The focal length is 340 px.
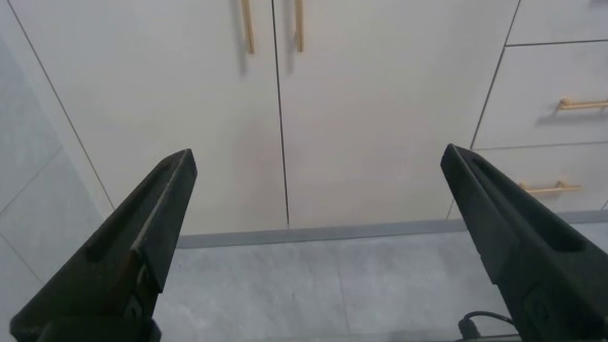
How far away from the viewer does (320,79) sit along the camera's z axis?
0.63 m

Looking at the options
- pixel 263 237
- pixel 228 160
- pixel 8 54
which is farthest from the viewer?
pixel 263 237

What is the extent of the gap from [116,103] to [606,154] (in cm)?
114.5

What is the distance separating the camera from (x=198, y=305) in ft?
2.75

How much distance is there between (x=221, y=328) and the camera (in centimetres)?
79.8

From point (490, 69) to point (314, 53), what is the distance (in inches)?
13.71

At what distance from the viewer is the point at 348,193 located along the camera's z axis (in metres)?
0.83

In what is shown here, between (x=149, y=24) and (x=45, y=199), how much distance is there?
1.220 ft

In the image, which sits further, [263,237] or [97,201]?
[263,237]

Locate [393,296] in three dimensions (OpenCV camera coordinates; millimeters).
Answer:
(231, 325, 858)

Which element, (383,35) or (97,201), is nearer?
(383,35)

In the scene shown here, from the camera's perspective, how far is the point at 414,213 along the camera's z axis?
90.3 centimetres

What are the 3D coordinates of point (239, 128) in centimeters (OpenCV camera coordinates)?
(-13.4, -8.7, 67.6)

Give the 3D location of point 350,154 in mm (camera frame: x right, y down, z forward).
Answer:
(103, -38, 749)

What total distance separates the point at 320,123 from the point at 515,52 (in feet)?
1.29

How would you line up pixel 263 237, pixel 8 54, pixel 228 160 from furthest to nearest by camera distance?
pixel 263 237 → pixel 228 160 → pixel 8 54

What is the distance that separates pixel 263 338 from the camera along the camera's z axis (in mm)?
778

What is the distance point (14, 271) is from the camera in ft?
1.67

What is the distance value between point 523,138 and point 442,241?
0.36 m

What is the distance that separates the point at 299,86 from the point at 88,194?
20.86 inches

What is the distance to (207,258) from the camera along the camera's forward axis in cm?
93.9

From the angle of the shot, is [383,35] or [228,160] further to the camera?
[228,160]

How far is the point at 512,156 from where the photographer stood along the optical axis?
806 millimetres
